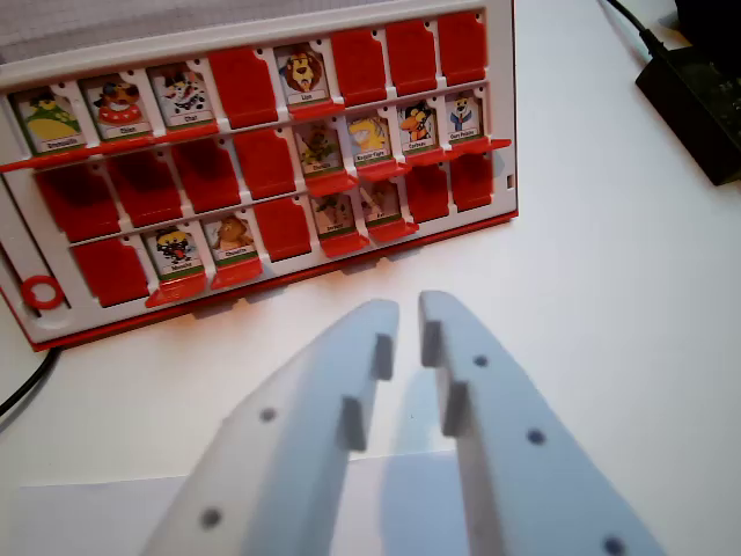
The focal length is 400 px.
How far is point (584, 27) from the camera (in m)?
0.381
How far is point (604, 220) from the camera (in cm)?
29.2
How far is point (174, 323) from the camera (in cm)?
24.4
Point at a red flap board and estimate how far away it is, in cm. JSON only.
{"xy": [75, 194], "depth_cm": 20.2}
